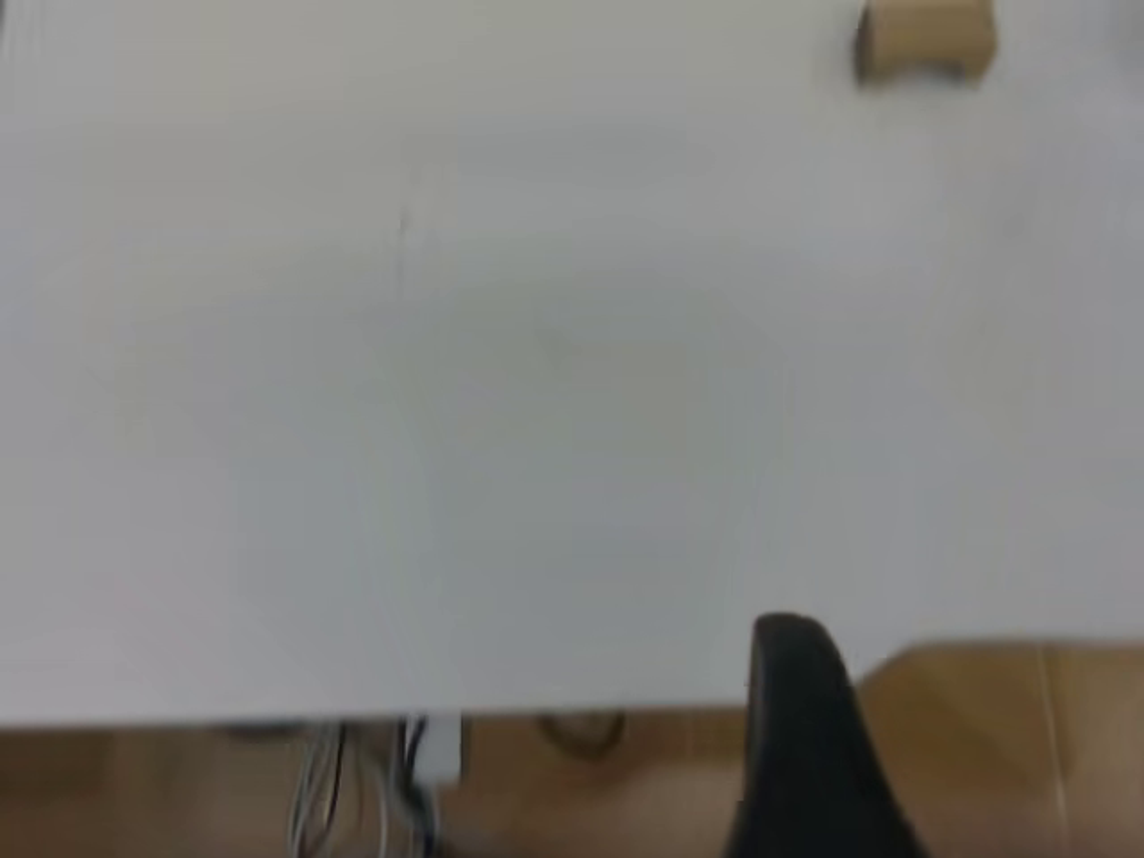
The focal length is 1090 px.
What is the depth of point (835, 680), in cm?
10.7
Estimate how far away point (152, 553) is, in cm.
46.4
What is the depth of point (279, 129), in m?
0.521
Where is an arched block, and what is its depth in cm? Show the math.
Position in the image: (921, 34)
Opposite edges: (855, 42), (996, 42)
Span in the image = 996 - 855 = 141 px
Actual span: about 6.2 cm
Depth = focal length * actual span / span in the image = 1090 * 6.2 / 141 = 47.9 cm
